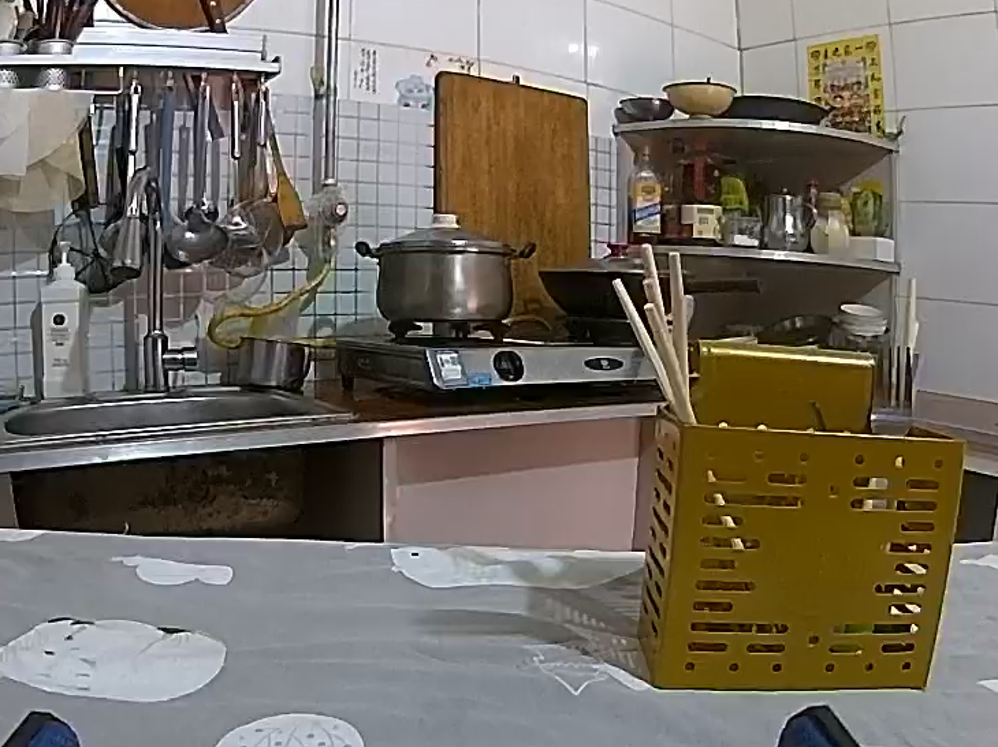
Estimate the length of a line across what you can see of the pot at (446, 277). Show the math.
Actual size: about 24.2 cm
Edge pixels: (378, 276), (514, 264)
Size in the image = sqrt((514 - 378)^2 + (276 - 264)^2) = 137 px
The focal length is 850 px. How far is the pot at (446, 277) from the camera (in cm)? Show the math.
Distance from the camera = focal length * actual size / size in the image = 850 * 24.2 / 137 = 150.1 cm
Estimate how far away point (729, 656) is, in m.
0.39
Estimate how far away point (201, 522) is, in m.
1.16
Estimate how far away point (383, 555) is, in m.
0.56
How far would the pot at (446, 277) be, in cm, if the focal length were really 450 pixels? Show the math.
Distance from the camera = focal length * actual size / size in the image = 450 * 24.2 / 137 = 79.5 cm
